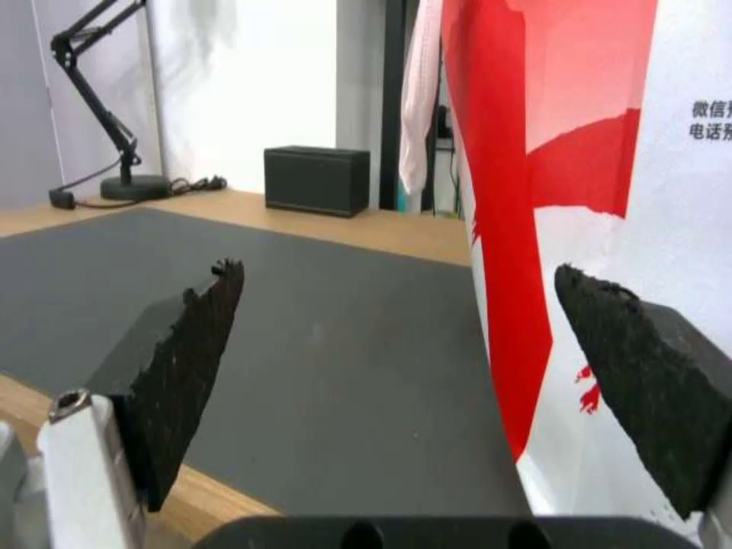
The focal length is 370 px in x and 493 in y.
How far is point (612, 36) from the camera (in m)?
0.157
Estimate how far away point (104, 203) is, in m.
0.788
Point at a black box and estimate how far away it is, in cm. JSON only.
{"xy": [306, 178], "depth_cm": 76.9}
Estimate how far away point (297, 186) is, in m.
0.780
